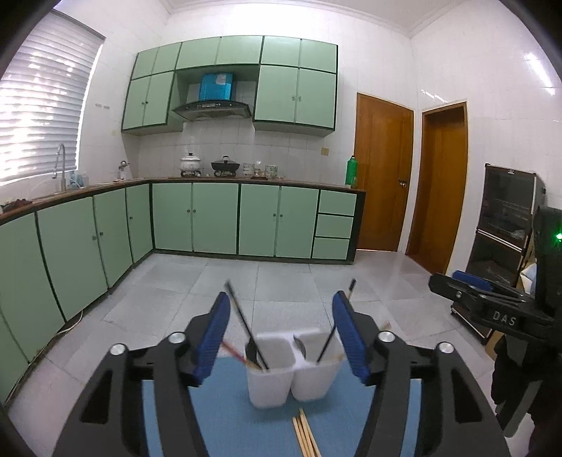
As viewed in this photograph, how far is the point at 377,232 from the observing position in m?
2.645

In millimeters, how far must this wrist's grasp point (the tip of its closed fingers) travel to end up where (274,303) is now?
1391

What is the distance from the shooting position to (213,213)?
195.2 cm

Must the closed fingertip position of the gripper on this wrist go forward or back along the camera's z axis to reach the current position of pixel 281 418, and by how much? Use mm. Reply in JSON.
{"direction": "forward", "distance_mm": 136}

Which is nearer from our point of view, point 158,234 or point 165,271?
point 165,271

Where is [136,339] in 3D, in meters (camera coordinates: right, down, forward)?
(-0.805, 0.559, 0.911)

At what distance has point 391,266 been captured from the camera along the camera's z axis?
7.307 feet

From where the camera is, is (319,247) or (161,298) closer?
(161,298)

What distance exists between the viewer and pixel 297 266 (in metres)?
2.062

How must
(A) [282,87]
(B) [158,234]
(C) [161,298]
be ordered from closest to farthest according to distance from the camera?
1. (C) [161,298]
2. (A) [282,87]
3. (B) [158,234]

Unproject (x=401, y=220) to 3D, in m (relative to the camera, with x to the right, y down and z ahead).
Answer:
(1.649, -0.248, 2.615)

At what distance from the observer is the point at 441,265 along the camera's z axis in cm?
199.5

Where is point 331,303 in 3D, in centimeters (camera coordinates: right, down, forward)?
(36.6, 47.0, 148.9)

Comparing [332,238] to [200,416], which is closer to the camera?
[200,416]

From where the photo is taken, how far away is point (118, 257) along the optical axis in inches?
53.32

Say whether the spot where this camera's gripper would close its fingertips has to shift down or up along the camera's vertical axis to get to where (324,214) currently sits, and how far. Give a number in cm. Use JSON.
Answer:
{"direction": "up", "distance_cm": 26.1}

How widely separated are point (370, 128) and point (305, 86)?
1019 millimetres

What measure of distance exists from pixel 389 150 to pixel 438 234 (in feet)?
3.980

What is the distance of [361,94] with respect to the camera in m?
2.075

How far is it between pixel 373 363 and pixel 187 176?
2.202 m

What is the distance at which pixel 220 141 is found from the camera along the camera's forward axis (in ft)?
7.292

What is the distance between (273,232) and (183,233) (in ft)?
2.946

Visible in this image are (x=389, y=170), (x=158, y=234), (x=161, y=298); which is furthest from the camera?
(x=389, y=170)

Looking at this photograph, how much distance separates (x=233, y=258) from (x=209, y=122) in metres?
1.584

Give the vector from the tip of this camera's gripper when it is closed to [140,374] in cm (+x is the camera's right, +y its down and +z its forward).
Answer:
(-5.9, 2.2, -6.8)

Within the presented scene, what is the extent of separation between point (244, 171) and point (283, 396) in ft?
6.436

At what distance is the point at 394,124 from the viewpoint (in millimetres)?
2207
